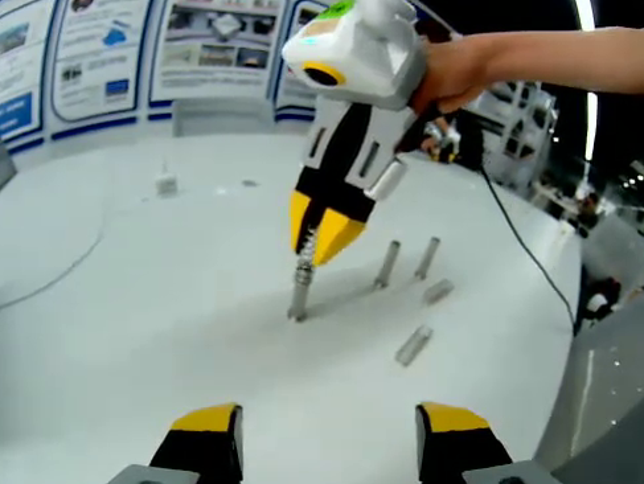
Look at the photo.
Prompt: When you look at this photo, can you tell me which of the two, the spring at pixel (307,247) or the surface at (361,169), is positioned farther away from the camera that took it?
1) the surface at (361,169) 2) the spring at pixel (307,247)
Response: 2)

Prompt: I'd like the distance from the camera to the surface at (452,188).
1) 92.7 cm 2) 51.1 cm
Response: 1)

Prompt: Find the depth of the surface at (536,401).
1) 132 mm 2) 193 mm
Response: 2)

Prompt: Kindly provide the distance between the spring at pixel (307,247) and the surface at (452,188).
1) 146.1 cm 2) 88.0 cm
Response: 2)

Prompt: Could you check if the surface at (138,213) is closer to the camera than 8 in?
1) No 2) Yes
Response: 1)

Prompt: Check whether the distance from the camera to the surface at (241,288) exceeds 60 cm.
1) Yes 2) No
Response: 2)

